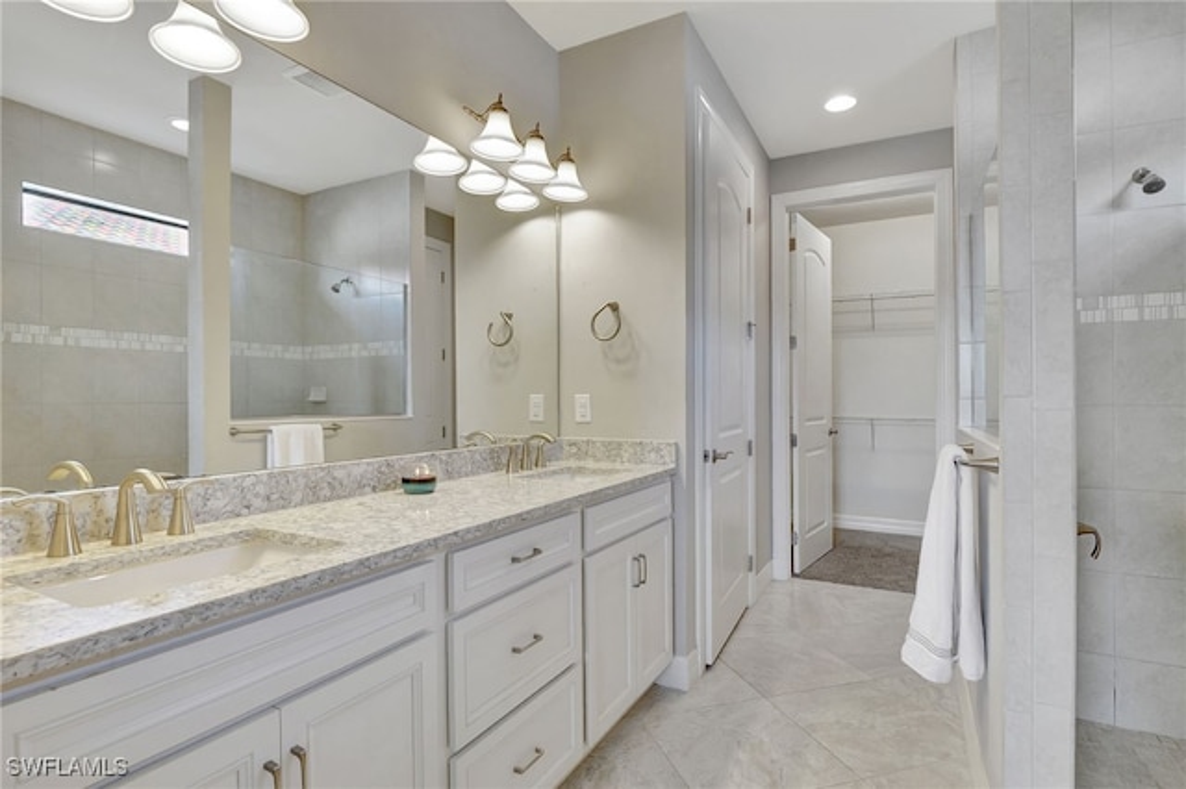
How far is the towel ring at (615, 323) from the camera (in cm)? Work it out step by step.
Opposite edges: (608, 301), (608, 342)
Physical size ≈ 16.6 cm
Size in pixels = 342 − 301 = 41 px
Focal length ≈ 600 px
Distance from the camera = focal length × physical size ÷ size in pixels = 600 × 16.6 ÷ 41 = 242.9 cm
